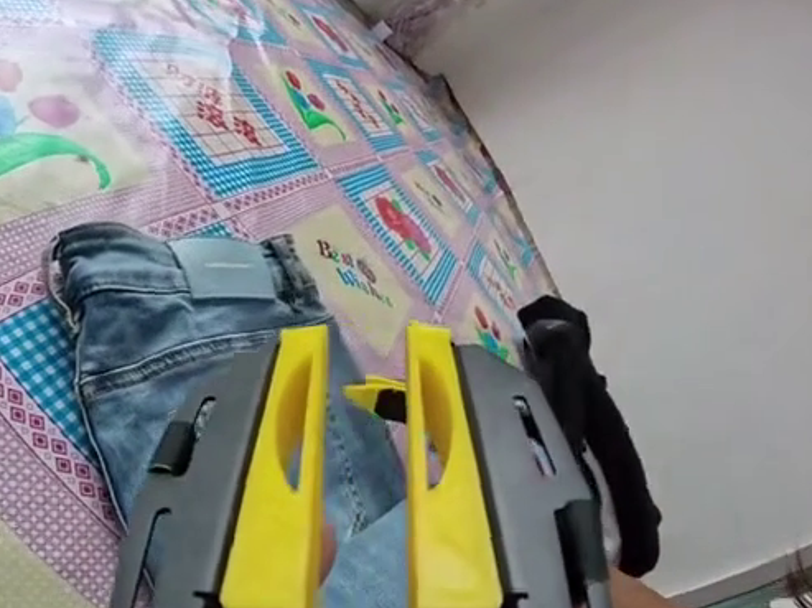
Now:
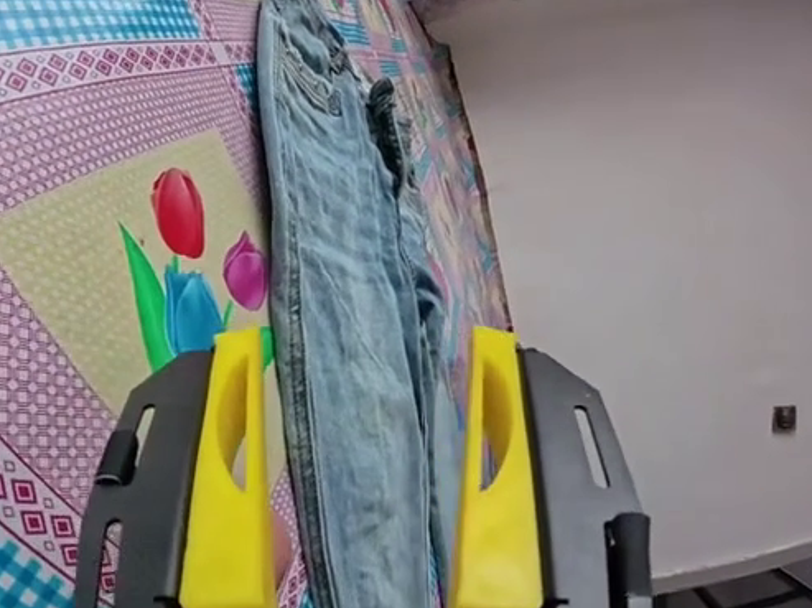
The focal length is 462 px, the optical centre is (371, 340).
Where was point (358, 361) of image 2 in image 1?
out of view
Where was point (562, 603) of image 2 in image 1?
on the gripper
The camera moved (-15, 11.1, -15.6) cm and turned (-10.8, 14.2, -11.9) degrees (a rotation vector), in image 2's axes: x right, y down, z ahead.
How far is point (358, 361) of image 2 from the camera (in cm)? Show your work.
Same point in image 1: out of view, so can't triangulate
Depth by eye ≈ 37.0 cm
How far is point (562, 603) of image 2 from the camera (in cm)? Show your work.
Same point in image 1: it moves with the camera, so can't triangulate
Depth by eye ≈ 6.3 cm
